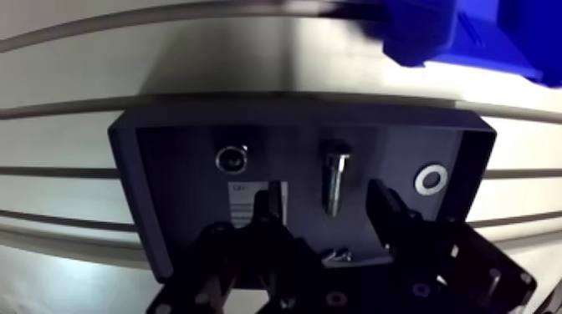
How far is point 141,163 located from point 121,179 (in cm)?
1.5

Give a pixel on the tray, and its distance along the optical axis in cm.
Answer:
[125,138], 15.4 cm

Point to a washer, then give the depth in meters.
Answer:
(431, 179), 0.190 meters

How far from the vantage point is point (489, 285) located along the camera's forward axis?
0.296 feet

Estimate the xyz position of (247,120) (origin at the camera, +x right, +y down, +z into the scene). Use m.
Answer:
(-0.010, -0.018, 0.147)

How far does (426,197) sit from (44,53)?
26.6cm

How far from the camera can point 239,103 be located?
0.17m

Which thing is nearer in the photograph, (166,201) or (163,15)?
(163,15)

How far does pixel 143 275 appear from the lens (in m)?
0.24

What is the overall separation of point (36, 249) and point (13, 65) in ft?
0.57

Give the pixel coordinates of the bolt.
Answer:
(334, 177)

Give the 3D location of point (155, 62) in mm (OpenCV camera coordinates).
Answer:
(-62, -54, 163)

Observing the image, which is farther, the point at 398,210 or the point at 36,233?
the point at 36,233

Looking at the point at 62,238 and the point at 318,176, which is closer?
the point at 318,176

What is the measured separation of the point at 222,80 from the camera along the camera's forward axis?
0.17 meters

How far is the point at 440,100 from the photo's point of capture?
171 mm

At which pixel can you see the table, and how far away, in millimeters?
(210,59), 162 millimeters

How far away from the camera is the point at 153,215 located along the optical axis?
0.18 metres

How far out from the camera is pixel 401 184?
0.632 feet

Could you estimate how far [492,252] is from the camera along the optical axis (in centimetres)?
10.1

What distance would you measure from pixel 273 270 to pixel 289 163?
0.09 m
